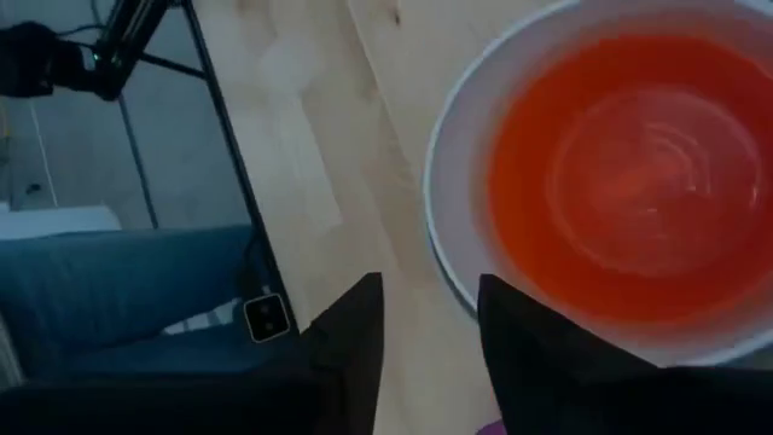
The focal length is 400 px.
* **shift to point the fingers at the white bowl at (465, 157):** Right 2.9 centimetres, up 1.4 centimetres.
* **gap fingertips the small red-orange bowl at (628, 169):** 16.1 centimetres.
